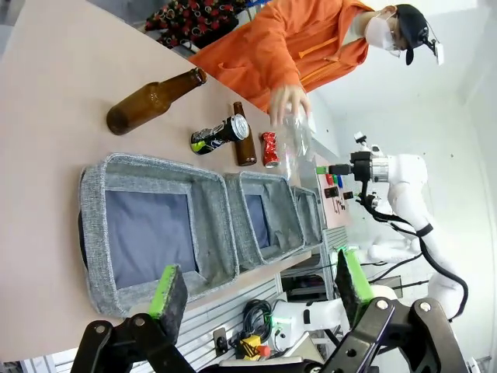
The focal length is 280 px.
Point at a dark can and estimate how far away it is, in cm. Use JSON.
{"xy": [234, 130], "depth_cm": 56.6}
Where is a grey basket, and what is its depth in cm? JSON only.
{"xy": [128, 174], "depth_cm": 43.8}
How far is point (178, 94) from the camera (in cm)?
38.6
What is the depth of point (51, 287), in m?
0.290
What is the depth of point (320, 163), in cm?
227.2
